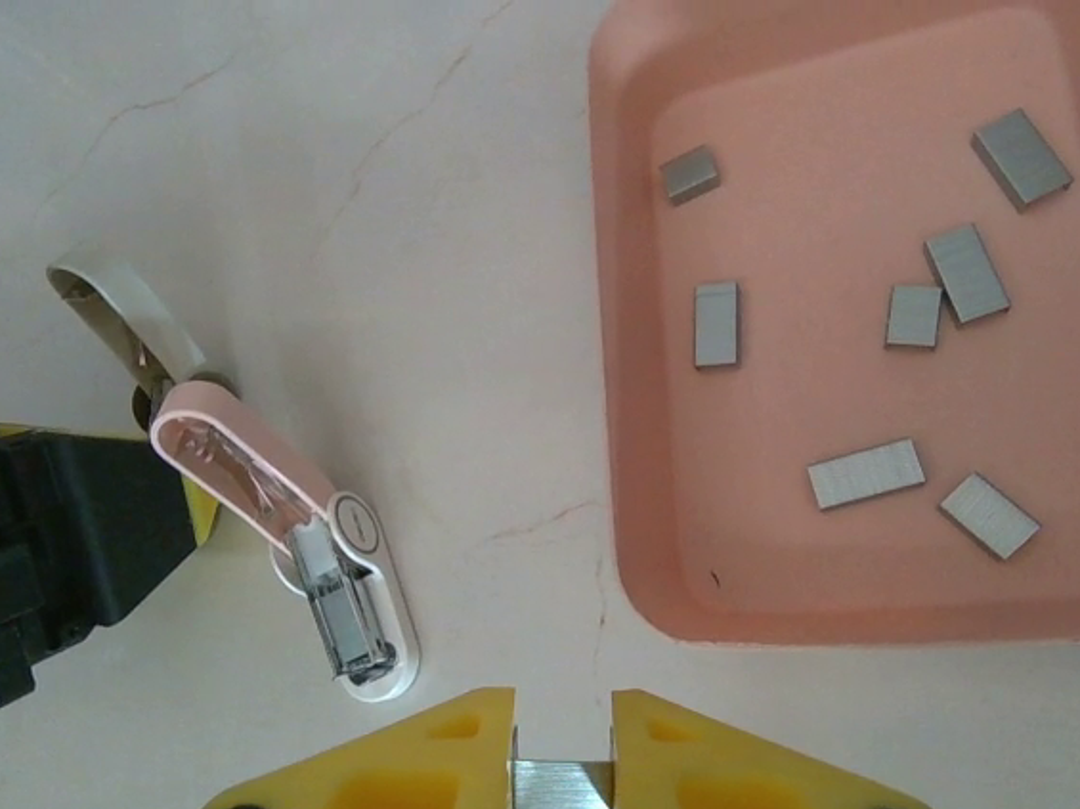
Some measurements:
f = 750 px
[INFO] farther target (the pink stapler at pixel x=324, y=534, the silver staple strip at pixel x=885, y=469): pink stapler
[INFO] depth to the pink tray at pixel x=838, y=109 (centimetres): 22.3
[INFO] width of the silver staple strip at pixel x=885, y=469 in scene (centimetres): 1.2
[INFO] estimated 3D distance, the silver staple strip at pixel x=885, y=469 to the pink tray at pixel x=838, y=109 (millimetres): 111
